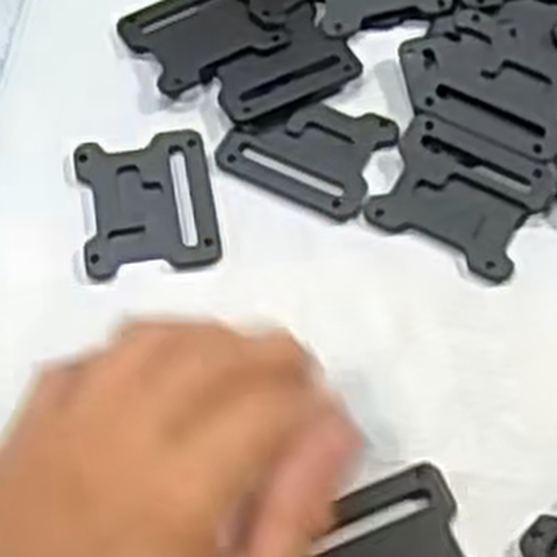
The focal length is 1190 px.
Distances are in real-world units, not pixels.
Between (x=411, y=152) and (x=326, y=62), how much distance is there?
4.7cm

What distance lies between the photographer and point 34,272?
38.0 centimetres

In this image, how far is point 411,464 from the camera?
35.0cm

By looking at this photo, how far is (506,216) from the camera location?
39.2cm

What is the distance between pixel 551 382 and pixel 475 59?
4.61 inches

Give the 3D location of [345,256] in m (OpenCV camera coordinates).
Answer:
(0.022, -0.007, 0.386)

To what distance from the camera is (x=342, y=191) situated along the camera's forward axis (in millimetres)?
396

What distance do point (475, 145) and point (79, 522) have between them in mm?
201

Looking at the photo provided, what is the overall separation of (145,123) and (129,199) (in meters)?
0.031

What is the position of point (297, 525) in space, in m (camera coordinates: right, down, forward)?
(0.004, 0.058, 0.286)

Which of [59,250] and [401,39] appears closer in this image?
[59,250]

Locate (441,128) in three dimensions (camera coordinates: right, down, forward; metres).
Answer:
(0.055, -0.051, 0.403)

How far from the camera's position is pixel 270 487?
0.935ft

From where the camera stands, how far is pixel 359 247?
0.388 meters

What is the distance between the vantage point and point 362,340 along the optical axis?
0.372m

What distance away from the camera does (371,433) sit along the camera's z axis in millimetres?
355

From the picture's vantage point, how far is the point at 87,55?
16.64 inches

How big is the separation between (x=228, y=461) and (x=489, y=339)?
0.128 metres

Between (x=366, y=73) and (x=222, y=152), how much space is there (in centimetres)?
6.0
